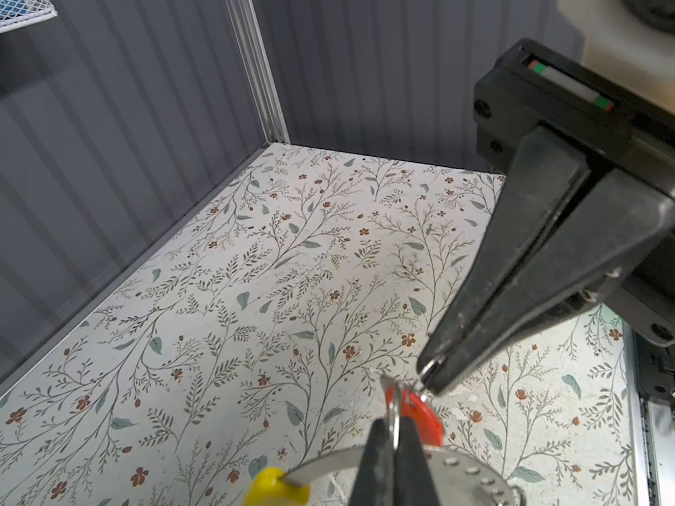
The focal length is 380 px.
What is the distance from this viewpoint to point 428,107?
2.346ft

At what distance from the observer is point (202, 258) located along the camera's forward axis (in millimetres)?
666

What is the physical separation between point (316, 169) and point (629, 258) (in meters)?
0.725

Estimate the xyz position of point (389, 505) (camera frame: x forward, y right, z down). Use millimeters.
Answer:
(71, 10, 42)

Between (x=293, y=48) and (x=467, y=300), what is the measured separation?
79.8cm

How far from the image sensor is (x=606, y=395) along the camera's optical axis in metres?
0.393

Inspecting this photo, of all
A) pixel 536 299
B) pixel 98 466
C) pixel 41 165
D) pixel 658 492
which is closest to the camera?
pixel 536 299

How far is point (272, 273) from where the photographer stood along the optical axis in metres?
0.613

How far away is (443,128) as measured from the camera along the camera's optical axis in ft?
2.389

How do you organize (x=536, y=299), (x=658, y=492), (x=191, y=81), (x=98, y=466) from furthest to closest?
(x=191, y=81) → (x=98, y=466) → (x=658, y=492) → (x=536, y=299)

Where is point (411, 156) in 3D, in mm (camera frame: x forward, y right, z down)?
(813, 165, -198)

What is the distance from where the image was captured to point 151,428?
0.483 metres

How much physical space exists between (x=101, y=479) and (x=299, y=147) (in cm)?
62.4

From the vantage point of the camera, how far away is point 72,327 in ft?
2.045

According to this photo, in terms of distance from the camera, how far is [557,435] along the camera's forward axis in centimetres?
38.0

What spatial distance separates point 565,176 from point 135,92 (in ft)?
2.309

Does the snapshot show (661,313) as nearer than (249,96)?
Yes

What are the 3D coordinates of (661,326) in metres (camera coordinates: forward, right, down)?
(0.128, 0.119, 0.025)

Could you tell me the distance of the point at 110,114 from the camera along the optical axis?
0.626 meters

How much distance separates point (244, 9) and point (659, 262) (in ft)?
2.760

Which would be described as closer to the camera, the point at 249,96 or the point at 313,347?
the point at 313,347

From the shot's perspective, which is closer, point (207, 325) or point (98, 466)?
point (98, 466)

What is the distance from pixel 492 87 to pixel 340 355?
1.363 ft
